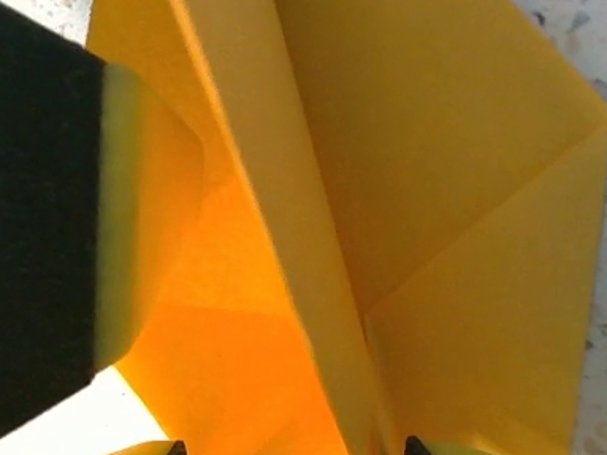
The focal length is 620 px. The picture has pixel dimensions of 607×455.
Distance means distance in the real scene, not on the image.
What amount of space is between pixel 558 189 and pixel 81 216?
0.217 feet

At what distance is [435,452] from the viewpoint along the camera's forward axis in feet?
0.271

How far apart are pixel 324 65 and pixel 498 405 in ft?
0.211

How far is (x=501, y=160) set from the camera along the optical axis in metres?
0.096

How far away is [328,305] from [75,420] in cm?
12.4

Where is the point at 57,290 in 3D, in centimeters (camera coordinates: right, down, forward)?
(-2.7, 0.7, 6.6)

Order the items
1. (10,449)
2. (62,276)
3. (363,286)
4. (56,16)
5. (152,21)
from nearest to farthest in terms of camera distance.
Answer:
(62,276), (363,286), (152,21), (56,16), (10,449)

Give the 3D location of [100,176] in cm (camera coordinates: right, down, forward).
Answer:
(-2.2, -0.5, 6.7)

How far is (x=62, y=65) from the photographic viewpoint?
0.201 feet

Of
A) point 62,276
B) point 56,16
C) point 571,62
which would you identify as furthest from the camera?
point 56,16

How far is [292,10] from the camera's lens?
11.2cm

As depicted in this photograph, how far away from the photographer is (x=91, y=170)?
66 millimetres

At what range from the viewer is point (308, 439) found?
125mm

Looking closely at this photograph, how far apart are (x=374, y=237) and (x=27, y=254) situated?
0.062 m

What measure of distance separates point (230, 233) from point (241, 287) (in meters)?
0.011

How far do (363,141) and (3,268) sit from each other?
6.5cm

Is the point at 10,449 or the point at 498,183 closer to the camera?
the point at 498,183

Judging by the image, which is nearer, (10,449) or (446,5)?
(446,5)

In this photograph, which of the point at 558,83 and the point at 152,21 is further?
the point at 152,21

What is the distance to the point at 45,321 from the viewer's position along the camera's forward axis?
66 mm

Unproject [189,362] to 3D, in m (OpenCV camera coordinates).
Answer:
(-0.023, 0.027, 0.125)

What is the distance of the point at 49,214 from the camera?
0.064m

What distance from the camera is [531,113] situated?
92 mm
